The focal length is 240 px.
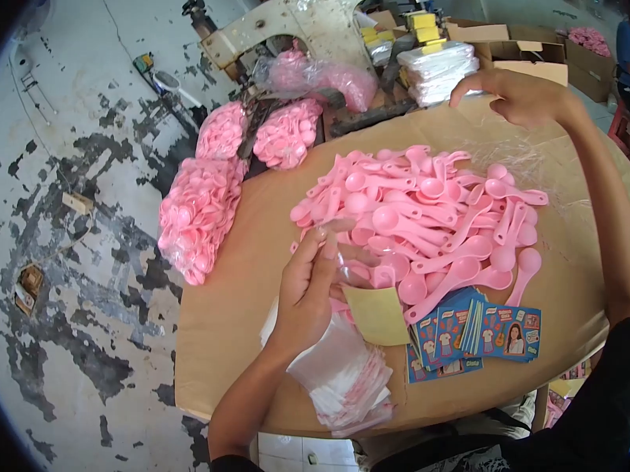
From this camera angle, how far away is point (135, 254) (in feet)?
2.77

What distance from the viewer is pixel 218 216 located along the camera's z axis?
1.603ft

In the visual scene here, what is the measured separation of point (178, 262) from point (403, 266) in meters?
0.46

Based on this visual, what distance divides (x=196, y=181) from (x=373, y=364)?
510 millimetres

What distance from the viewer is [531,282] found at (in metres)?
0.21

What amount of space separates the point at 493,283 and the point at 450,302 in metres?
0.06

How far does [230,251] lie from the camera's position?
54.8 centimetres

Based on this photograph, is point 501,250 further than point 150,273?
No

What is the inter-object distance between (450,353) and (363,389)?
105 millimetres

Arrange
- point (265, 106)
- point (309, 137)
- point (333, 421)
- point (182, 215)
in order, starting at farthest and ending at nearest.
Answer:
point (265, 106), point (309, 137), point (182, 215), point (333, 421)

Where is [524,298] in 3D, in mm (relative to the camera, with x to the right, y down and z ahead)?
(249, 77, 201)

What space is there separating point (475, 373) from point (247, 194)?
0.62 meters

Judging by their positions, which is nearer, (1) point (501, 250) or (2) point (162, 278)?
(1) point (501, 250)

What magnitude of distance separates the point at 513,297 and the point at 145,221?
1274mm

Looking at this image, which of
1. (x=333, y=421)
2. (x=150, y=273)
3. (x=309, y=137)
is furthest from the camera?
(x=150, y=273)

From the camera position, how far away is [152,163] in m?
1.04

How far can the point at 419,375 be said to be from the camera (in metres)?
0.23

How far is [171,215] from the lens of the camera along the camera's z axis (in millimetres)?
436

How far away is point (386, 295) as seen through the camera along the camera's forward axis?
218 mm

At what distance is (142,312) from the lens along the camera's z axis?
2.605ft

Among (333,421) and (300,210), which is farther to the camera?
(300,210)

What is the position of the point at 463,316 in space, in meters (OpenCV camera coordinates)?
(0.166, 0.092, 0.226)

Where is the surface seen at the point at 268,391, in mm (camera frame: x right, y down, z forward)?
(-58, 187, 245)
